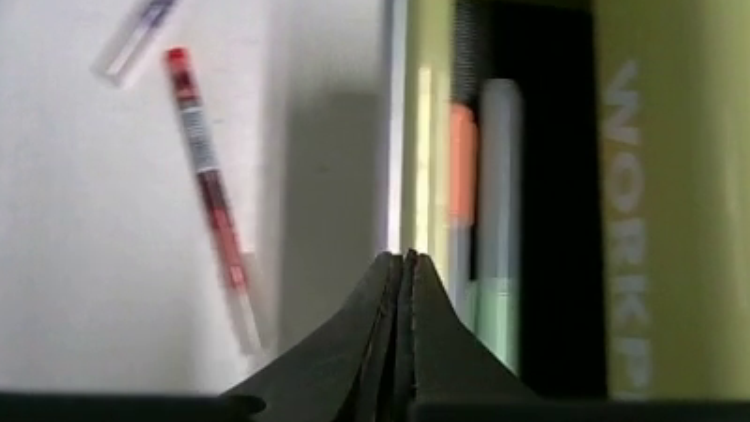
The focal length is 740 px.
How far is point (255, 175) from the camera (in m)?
0.34
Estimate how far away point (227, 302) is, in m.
0.33
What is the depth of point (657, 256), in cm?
19.9
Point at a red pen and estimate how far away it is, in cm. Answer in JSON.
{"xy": [186, 94], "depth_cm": 33.0}
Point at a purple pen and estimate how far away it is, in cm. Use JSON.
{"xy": [137, 34], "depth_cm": 33.4}
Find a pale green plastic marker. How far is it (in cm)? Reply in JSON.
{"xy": [499, 156], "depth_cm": 26.4}
